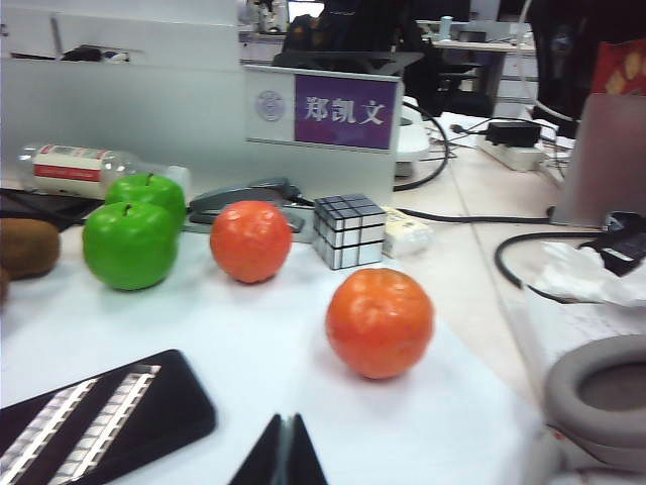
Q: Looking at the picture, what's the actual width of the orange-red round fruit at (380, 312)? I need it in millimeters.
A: 72 mm
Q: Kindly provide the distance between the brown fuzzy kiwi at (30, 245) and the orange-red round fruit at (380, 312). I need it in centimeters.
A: 32.6 cm
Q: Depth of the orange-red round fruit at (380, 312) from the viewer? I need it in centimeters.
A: 29.7 cm
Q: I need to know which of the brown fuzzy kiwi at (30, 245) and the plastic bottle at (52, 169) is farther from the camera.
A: the plastic bottle
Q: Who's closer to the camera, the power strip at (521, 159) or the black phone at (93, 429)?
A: the black phone
